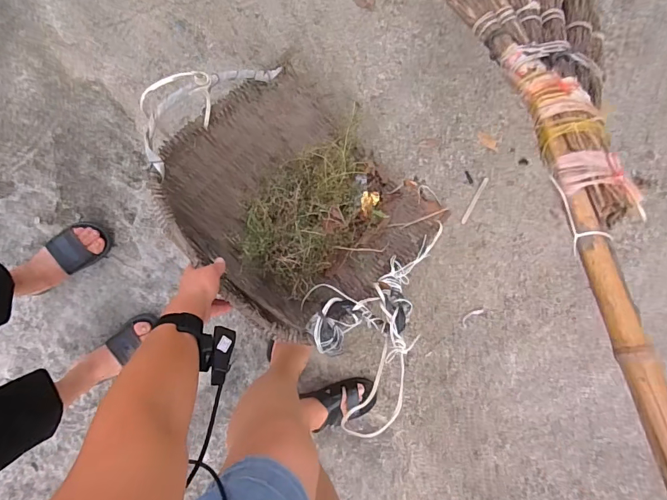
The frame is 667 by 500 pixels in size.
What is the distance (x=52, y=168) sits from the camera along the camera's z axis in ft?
3.160

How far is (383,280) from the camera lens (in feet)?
2.445

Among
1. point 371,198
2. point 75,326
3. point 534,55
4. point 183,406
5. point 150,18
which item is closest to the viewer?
point 183,406

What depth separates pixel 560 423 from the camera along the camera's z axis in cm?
107.7

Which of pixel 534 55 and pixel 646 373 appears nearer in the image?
pixel 646 373

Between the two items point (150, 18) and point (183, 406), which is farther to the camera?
point (150, 18)

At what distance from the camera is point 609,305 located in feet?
1.551

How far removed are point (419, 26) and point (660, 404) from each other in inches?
31.86

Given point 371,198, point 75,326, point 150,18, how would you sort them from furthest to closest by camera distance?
1. point 75,326
2. point 150,18
3. point 371,198

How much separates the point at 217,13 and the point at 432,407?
3.449 ft

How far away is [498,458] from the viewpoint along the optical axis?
109.0 centimetres

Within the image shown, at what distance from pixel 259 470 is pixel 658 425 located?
415 millimetres

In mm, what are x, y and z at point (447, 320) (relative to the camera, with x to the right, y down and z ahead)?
(272, 168, 1024)

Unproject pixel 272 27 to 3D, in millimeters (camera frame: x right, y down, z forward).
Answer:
(-134, -487, 907)

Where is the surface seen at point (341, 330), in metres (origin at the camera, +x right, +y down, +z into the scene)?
(0.012, 0.133, 0.690)

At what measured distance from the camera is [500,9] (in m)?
0.665

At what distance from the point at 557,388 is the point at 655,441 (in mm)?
706

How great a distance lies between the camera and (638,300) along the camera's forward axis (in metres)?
1.029

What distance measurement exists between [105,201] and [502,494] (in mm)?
1244

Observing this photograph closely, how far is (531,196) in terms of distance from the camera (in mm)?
972

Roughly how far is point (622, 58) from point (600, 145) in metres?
0.540

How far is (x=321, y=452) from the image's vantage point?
109.0cm
